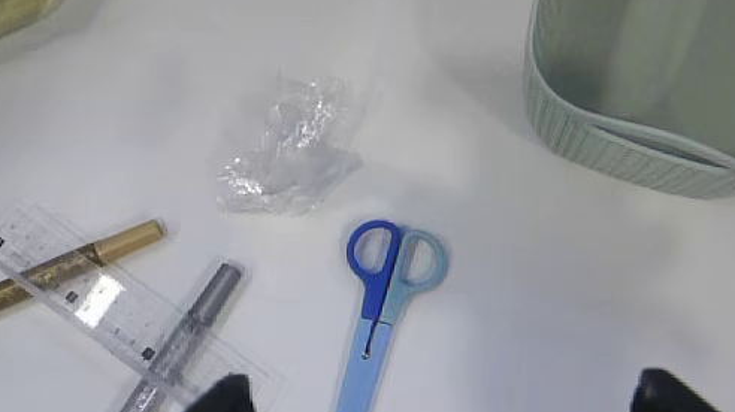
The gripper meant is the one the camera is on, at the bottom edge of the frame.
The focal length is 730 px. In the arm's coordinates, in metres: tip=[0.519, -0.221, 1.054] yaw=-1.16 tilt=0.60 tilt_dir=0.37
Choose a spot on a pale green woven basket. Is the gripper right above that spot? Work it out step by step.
Pale green woven basket: pixel (713, 44)
Going straight down, the gripper lands at: (418, 373)
Offset right in the image ≈ 0.175 m
Offset up in the image ≈ 0.190 m
Image right, in the arm's axes = (cos(yaw), sin(yaw)) = (cos(-1.16), sin(-1.16)) = (0.399, -0.917)
Image up, in the arm's axes = (-sin(yaw), cos(yaw)) = (0.917, 0.399)
Move = offset right · image right + offset up · image up = 0.175 · (0.399, -0.917) + 0.190 · (0.917, 0.399) = (0.244, -0.085) m
Goal = tip + move = (0.519, -0.221) + (0.244, -0.085) = (0.763, -0.306) m
Length of the move = √(0.244² + (-0.085)²) = 0.258 m
Lined up (within 0.02 m)? 0.258 ≥ 0.02, so no
